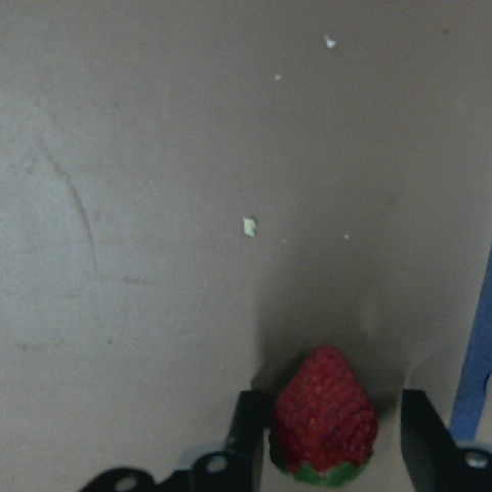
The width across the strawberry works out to 3 centimetres.
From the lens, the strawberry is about 13 centimetres away.
